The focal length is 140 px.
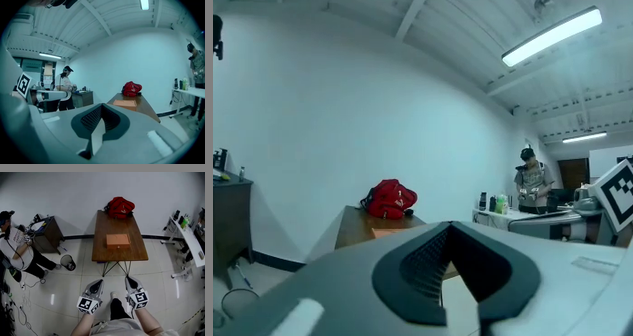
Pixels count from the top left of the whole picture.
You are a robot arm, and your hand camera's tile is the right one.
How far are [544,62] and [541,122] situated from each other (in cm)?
205.8

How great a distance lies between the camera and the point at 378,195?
106.3 cm

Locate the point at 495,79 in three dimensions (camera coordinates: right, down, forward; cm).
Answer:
(117.2, -148.7, 181.8)

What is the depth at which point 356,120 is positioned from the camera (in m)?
1.172

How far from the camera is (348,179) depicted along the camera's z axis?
1150 millimetres

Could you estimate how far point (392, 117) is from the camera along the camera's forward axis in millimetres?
1324

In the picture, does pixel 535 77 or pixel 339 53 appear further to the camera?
pixel 535 77

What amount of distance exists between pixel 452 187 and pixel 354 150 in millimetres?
1141

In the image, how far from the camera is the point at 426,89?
1.495 m

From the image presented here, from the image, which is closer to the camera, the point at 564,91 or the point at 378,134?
the point at 378,134

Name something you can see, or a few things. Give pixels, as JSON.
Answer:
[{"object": "box", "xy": [382, 232]}]

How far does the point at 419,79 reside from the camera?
1449 millimetres

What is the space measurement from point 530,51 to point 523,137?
5.718 feet

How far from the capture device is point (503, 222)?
5.693 ft

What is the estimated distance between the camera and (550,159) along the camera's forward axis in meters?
3.596

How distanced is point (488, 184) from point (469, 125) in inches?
37.62

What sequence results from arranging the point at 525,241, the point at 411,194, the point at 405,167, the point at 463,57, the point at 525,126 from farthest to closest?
the point at 525,126
the point at 463,57
the point at 405,167
the point at 411,194
the point at 525,241

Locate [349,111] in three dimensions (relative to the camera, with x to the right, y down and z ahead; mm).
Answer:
(-680, -504, 1144)
